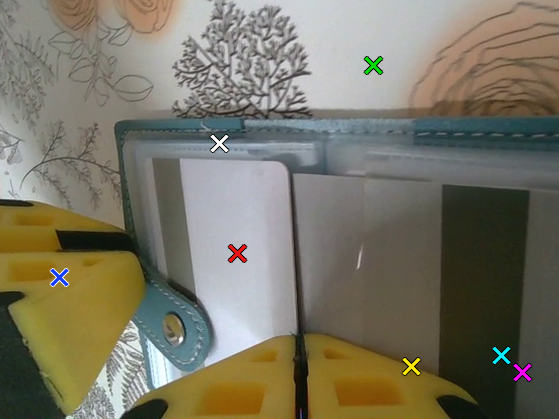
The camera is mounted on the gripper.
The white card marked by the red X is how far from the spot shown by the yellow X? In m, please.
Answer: 0.048 m.
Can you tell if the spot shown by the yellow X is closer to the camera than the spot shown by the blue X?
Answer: Yes.
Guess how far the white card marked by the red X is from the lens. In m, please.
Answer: 0.100 m.
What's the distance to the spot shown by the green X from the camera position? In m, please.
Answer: 0.078 m.
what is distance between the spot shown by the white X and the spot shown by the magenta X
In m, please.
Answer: 0.078 m.
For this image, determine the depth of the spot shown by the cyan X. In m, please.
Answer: 0.066 m.
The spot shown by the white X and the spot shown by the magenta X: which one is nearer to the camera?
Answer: The spot shown by the magenta X.
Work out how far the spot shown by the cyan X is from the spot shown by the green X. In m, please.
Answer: 0.058 m.
